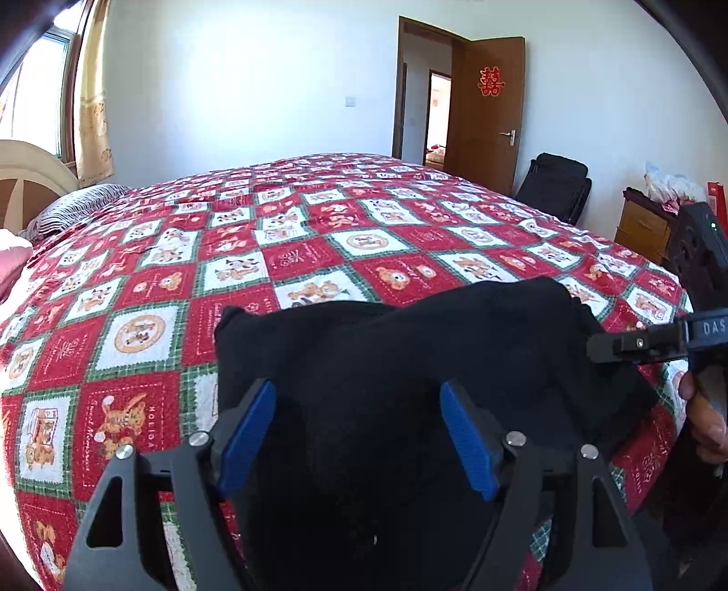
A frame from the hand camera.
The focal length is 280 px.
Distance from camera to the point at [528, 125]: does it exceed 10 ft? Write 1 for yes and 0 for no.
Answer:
0
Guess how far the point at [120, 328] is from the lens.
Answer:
0.6 ft
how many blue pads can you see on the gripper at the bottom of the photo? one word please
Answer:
two
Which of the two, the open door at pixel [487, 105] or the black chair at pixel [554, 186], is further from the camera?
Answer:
the open door
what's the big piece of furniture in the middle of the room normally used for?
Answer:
sleeping on
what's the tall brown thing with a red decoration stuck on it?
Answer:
it's an open wooden door.
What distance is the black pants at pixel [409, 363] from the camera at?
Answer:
0.4 ft
